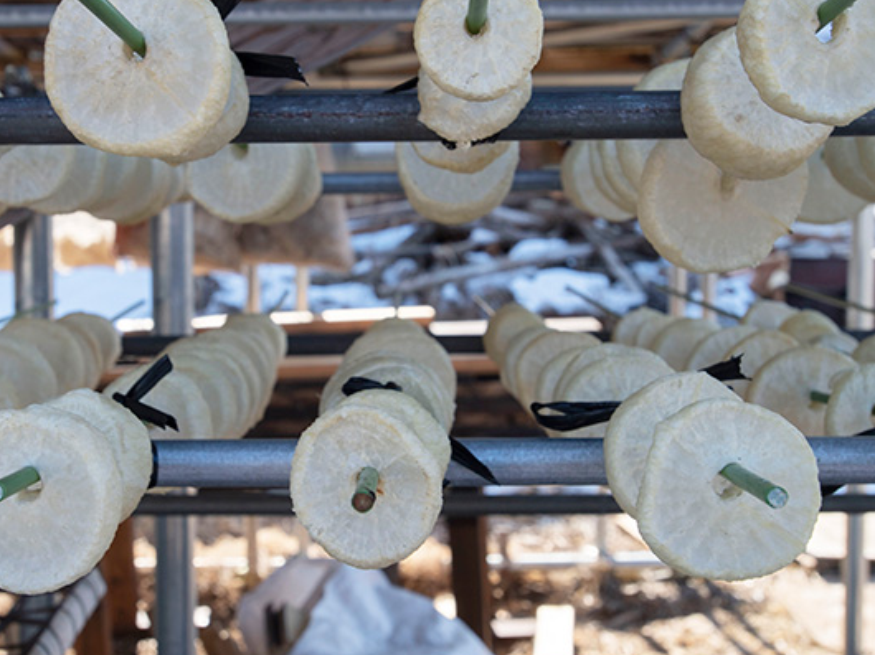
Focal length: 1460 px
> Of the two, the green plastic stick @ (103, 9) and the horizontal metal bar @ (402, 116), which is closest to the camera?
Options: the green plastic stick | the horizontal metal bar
the green plastic stick
